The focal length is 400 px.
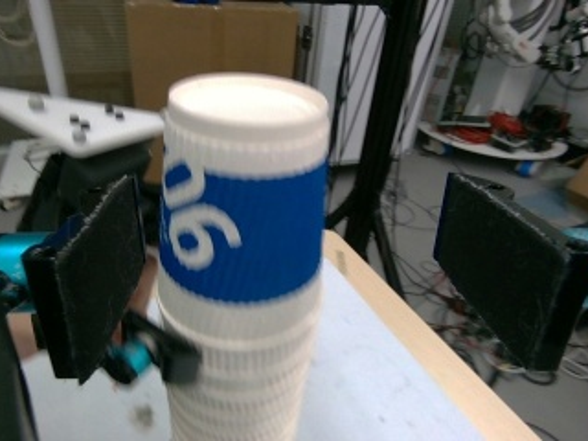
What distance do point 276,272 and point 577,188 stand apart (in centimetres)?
263.4

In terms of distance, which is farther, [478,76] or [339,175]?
[478,76]

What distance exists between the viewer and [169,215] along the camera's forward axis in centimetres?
13.9

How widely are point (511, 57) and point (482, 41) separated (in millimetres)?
260

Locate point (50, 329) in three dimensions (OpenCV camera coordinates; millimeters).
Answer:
(-45, 20, 70)

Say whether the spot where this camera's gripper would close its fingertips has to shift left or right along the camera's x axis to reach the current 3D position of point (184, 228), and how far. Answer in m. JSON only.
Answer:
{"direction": "left", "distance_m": 0.037}

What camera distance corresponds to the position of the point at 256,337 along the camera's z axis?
0.15 metres

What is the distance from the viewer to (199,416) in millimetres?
184

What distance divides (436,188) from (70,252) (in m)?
2.50

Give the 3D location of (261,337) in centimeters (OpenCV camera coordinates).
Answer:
(-1.3, 4.5, 15.5)

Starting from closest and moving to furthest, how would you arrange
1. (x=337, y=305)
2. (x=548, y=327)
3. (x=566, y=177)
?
(x=548, y=327) → (x=337, y=305) → (x=566, y=177)

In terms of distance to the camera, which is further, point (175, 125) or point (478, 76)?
point (478, 76)

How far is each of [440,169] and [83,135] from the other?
8.761 ft

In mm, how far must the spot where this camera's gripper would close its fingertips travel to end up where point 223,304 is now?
48

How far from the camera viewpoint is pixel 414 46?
4.029 feet

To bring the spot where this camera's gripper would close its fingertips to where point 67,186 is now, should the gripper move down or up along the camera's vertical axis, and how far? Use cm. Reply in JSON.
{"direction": "up", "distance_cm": 2.3}

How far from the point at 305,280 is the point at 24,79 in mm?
2605

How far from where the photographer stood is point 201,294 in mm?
146

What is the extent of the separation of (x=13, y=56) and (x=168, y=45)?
106.8 cm

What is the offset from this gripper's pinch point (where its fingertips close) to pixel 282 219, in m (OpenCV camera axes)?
(-0.003, -0.007, 0.020)

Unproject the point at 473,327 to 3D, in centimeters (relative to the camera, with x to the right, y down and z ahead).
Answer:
(64.2, 38.9, 149.9)

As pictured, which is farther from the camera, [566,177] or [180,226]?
[566,177]

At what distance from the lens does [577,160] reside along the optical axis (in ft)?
9.03

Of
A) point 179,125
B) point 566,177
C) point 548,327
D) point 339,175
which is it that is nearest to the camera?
point 548,327

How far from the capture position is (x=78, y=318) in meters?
0.07

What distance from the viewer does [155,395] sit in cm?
44.5

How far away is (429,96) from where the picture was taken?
2.85m
